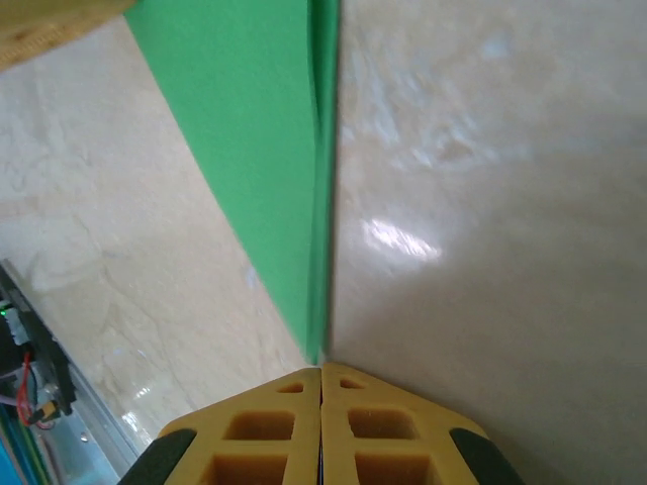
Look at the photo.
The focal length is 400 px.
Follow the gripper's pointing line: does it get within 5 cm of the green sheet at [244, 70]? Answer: No
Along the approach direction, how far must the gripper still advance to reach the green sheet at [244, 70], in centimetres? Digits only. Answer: 2.0
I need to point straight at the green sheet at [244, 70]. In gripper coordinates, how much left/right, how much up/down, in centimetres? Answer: 1.7 left; 6.7 up
